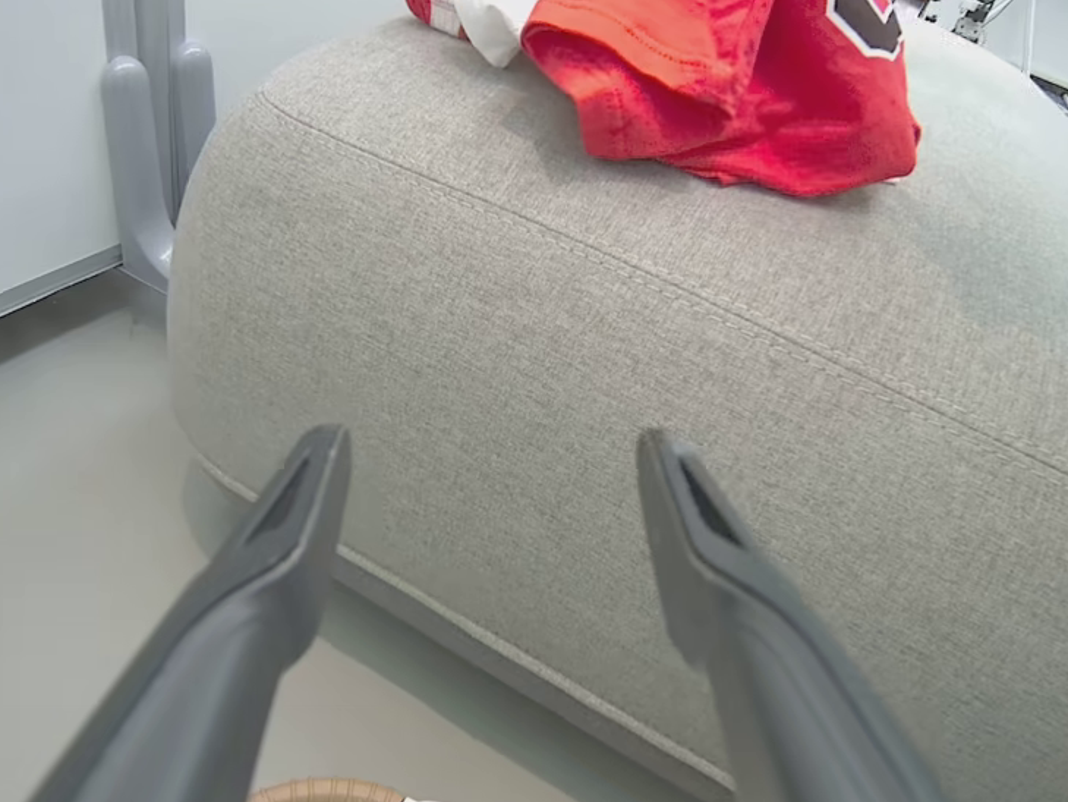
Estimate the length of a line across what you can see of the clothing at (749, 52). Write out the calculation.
Physical size ≈ 18.0 cm
Edge pixels: (476, 52), (904, 52)
Size in pixels = 904 − 476 = 428 px
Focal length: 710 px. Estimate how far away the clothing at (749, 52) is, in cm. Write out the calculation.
Depth = focal length × physical size / size in pixels = 710 × 18.0 / 428 = 29.9 cm
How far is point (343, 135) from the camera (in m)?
0.317
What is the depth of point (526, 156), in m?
0.304
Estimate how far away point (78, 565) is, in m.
0.481
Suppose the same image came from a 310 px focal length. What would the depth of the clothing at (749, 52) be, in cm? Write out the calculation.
Depth = focal length × physical size / size in pixels = 310 × 18.0 / 428 = 13.0 cm
